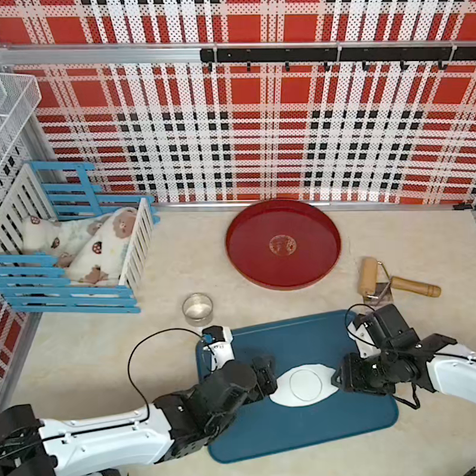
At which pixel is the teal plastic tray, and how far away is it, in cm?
(201, 365), 93.4 cm
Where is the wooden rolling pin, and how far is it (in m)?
(375, 281), 1.053 m
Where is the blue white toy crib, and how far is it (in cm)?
(48, 242), 105.4 cm
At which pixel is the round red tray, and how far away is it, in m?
(290, 244), 1.143 m
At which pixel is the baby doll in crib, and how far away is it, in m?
(91, 249), 1.058 m
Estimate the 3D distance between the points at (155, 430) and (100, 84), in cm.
77.6
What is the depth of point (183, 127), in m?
1.097
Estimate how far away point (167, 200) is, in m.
1.284
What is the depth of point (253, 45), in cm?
91.6
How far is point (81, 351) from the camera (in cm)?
97.2
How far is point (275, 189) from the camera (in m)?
1.274
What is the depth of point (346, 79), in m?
0.997
